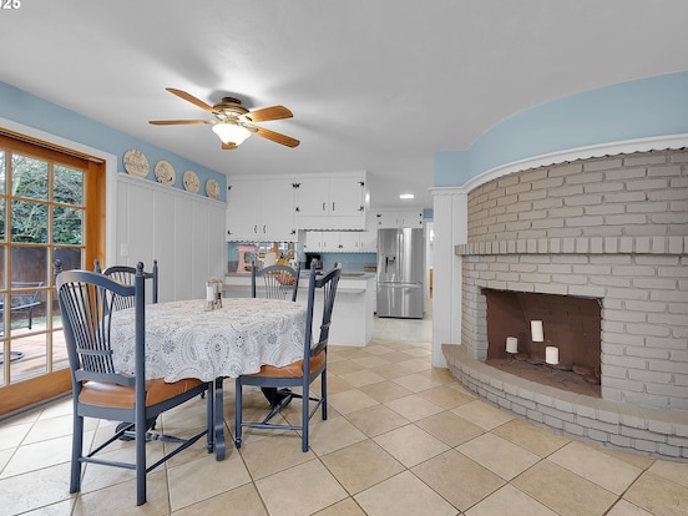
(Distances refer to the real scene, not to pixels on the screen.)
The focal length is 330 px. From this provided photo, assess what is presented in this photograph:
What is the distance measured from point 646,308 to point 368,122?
2391 mm

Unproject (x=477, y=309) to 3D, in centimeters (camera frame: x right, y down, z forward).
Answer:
(120, 46, 291)

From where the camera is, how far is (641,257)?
1.92 meters

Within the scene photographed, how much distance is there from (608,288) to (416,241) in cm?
427

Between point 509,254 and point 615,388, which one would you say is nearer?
point 615,388

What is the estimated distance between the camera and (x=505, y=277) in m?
2.60

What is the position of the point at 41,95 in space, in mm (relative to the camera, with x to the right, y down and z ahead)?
(-2194, -1186, 2555)

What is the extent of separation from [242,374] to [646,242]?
244 cm

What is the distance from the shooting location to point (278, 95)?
2.40m

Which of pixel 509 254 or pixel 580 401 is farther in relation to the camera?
pixel 509 254

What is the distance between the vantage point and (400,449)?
6.42ft

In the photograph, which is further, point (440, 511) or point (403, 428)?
point (403, 428)

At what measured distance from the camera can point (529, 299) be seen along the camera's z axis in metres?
2.95

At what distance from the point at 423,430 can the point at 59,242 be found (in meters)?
3.20

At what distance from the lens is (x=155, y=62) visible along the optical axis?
6.73ft

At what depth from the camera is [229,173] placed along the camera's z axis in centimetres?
472

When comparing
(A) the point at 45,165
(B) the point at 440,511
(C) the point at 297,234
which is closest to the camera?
(B) the point at 440,511

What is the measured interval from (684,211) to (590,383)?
1320mm

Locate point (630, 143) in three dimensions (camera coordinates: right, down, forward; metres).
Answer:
(1.79, -0.71, 1.98)

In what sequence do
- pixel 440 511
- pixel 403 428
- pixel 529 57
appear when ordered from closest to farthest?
pixel 440 511 < pixel 529 57 < pixel 403 428

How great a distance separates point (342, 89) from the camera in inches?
90.8

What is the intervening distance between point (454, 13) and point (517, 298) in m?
2.40

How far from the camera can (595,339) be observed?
258 centimetres
